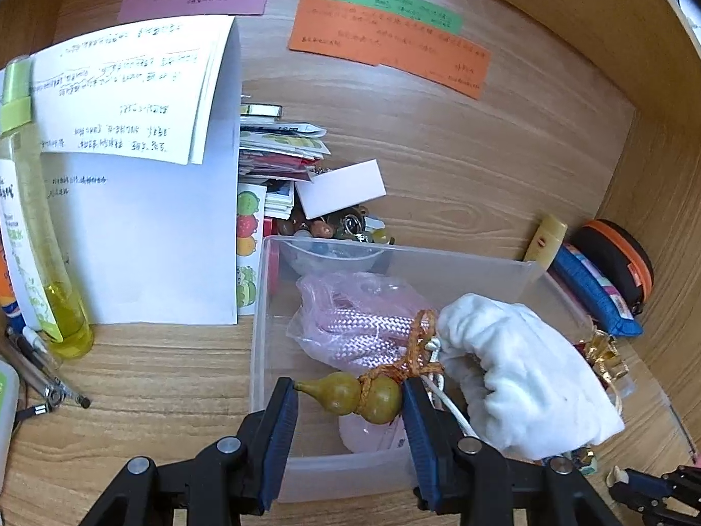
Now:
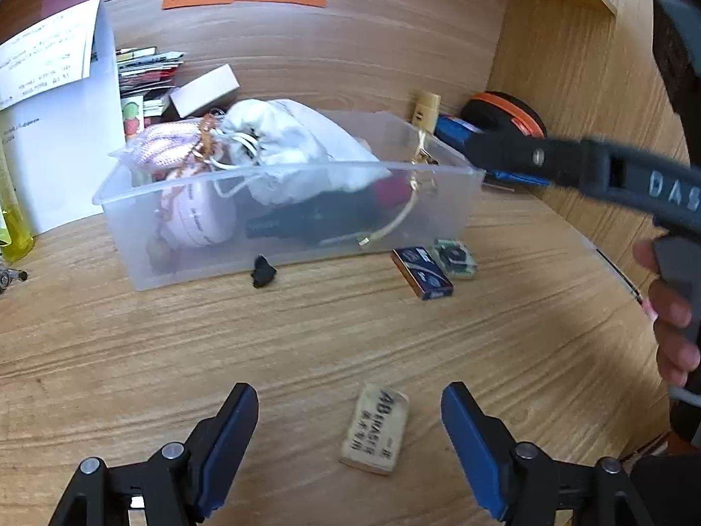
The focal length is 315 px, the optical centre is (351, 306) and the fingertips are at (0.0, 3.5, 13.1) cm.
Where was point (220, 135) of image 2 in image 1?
[438, 353]
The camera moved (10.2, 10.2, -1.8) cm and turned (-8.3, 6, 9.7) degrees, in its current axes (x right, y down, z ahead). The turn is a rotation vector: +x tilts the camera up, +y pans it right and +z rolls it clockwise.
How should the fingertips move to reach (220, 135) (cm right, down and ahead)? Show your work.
Match in image 1: (438, 353)
Lens distortion: too large to triangulate
Estimated depth: about 15.4 cm
Right of the camera: about -7.7 cm
Down from the camera: about -10.1 cm
Offset = (right, down, depth) - fingertips = (-7.7, -10.1, 15.4) - (0.0, 3.5, 13.1) = (-7.7, -13.6, 2.3) cm
Would closing now pinch that exact spot? no
